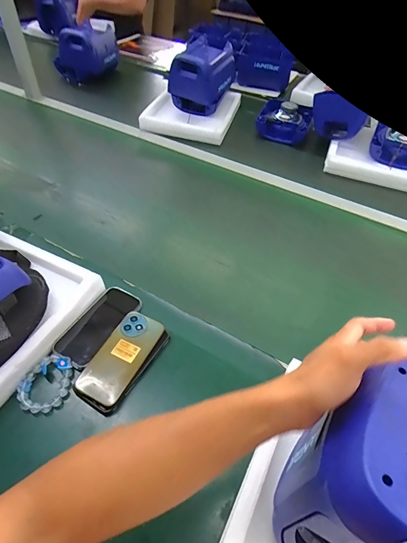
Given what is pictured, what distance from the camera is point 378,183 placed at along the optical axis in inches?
38.80

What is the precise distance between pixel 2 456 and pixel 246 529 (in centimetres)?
34.3

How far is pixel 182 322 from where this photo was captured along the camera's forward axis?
60.3 centimetres

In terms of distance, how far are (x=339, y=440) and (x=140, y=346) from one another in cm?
35.2

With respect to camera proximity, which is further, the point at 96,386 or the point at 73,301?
the point at 73,301

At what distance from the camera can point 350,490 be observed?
0.754 feet

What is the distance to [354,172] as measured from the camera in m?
0.991

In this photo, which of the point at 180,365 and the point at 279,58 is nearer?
the point at 180,365

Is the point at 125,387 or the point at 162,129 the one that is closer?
the point at 125,387

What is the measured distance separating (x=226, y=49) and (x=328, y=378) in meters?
1.279

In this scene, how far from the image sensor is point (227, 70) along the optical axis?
3.860 ft

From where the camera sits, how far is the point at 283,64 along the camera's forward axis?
1.360 metres

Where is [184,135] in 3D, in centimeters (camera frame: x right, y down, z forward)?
(-6.6, -46.3, 110.1)

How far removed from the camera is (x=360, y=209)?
0.905 m

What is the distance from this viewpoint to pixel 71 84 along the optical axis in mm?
1402

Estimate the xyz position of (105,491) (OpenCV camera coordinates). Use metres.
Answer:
(-0.080, 0.179, 0.262)

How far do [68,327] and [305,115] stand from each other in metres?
1.092

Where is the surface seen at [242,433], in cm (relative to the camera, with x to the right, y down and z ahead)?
(3.4, 13.8, 27.6)

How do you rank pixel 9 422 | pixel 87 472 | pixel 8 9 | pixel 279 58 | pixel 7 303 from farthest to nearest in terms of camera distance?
1. pixel 279 58
2. pixel 8 9
3. pixel 7 303
4. pixel 9 422
5. pixel 87 472

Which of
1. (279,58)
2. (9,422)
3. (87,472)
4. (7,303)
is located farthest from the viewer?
(279,58)

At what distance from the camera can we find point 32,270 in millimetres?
629

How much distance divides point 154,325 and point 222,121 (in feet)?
2.768

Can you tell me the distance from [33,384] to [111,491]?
1.016ft
